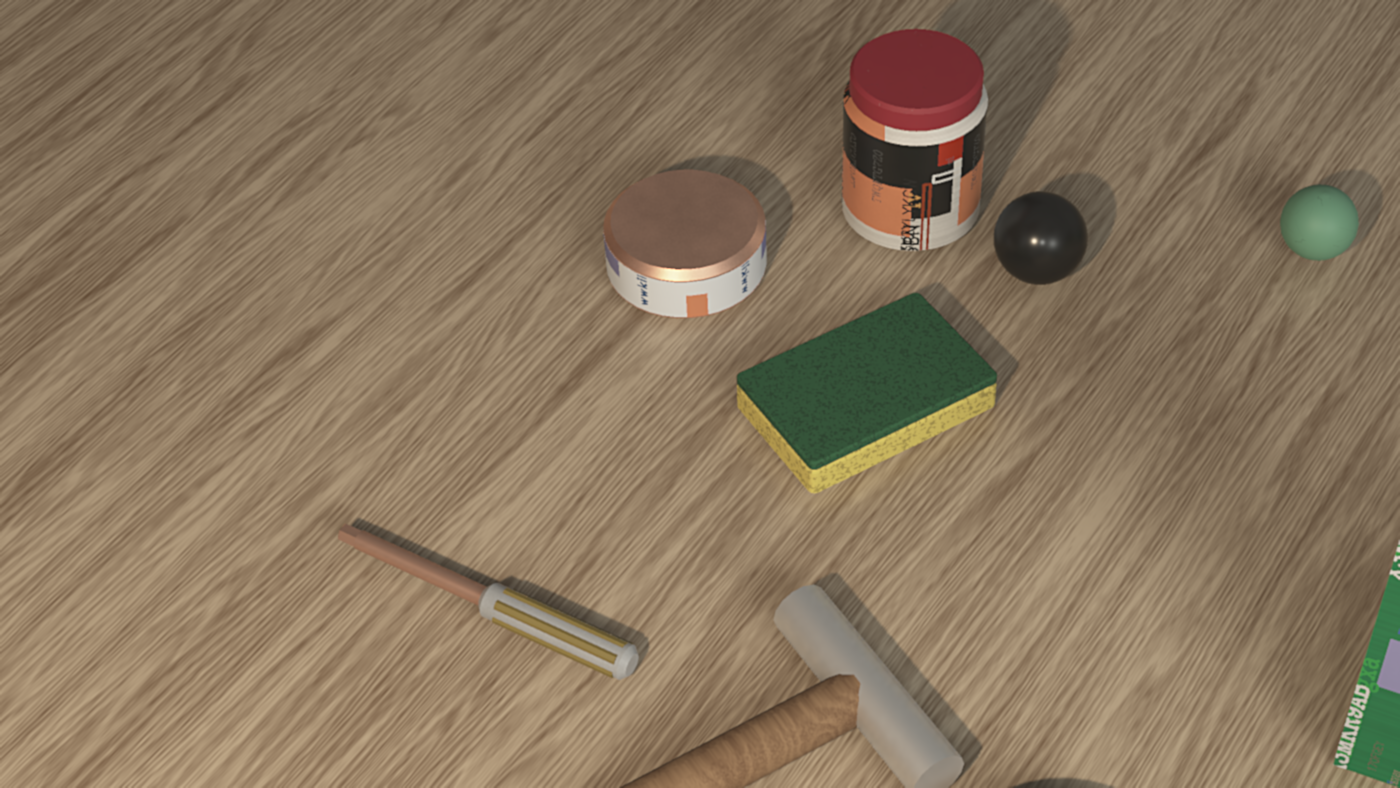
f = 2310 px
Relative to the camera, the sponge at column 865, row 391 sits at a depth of 112.9 centimeters.
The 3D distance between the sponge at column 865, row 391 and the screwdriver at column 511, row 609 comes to 20.9 centimeters.
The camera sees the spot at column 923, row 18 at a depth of 136.6 centimeters.
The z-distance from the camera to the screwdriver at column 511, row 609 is 105.3 centimeters.
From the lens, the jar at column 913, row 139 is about 116.9 centimeters away.
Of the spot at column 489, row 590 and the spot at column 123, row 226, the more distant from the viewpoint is the spot at column 123, row 226.
